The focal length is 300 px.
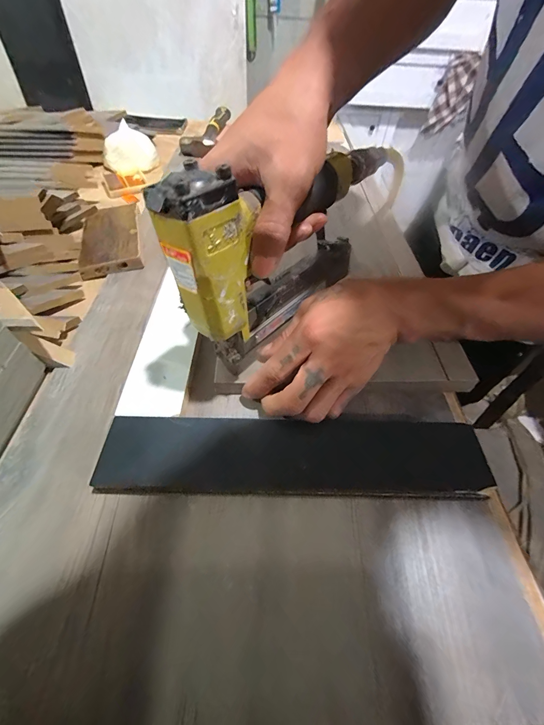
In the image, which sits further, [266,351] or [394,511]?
[266,351]

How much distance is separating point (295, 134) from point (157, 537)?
0.881 feet

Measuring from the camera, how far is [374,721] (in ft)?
0.51

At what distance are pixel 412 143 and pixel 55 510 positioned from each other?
2026mm

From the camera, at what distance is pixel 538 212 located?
0.771 feet

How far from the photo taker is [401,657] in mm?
171

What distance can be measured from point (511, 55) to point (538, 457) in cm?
129.2

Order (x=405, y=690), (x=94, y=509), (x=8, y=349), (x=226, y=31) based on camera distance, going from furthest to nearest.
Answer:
(x=226, y=31) → (x=8, y=349) → (x=94, y=509) → (x=405, y=690)

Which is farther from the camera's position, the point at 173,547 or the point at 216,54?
the point at 216,54

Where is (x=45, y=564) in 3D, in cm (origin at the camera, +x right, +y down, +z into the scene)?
(-14.7, 13.1, 19.7)

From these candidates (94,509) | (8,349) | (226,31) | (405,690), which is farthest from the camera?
(226,31)

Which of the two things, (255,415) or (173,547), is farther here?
(255,415)

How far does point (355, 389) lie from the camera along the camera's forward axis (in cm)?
24.7

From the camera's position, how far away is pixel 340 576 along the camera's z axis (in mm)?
194

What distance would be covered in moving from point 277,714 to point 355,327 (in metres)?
0.23

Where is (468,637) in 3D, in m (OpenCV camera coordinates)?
(0.115, 0.161, 0.178)

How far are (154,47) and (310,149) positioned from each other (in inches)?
86.72

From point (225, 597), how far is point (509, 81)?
39.0 cm

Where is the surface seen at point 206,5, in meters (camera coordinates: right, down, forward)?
(-0.329, -1.792, 1.527)

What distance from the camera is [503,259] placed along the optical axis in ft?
1.18

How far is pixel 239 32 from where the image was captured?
1600mm

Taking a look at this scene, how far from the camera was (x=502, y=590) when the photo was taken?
194 millimetres

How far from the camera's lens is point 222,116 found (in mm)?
720
